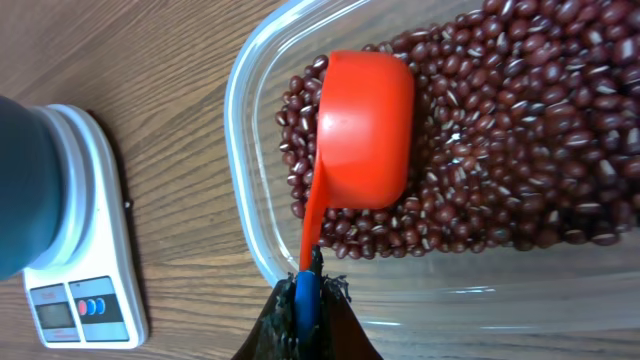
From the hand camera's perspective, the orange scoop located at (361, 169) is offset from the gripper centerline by 3 cm up.
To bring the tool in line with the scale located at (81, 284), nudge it left.
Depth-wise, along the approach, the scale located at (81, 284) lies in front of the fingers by 14 cm.
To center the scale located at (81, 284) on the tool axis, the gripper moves 20 cm left and 13 cm down.
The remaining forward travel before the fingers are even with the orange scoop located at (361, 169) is 3 cm.
